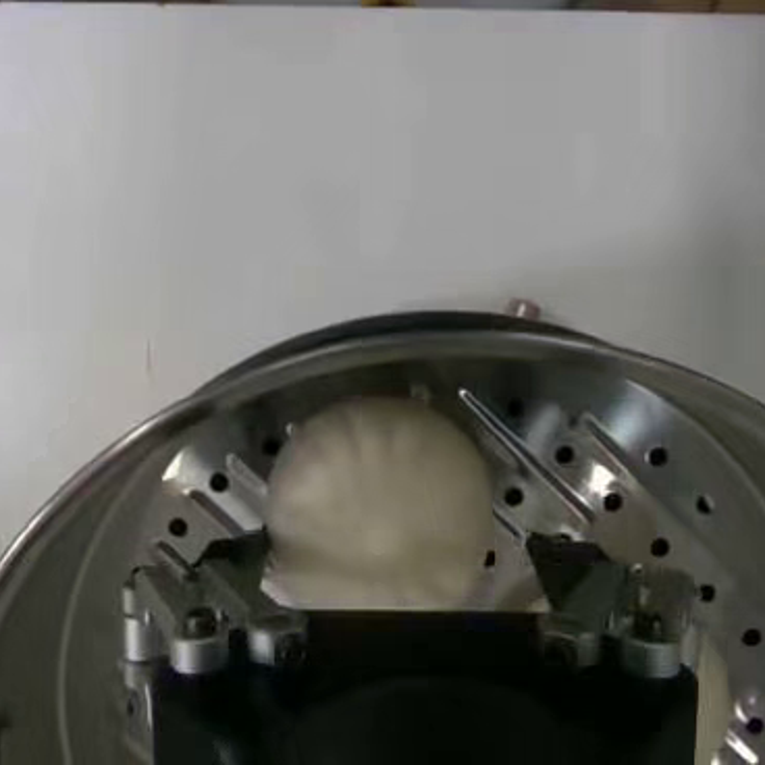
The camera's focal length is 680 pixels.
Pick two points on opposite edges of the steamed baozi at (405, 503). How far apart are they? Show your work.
Actual size ~ 7.9 cm
Opposite edges: (264, 501), (491, 505)
Size in the image = sqrt((491 - 264)**2 + (505 - 501)**2) = 227 px
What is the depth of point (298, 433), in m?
0.229
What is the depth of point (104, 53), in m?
0.362
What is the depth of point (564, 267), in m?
0.376
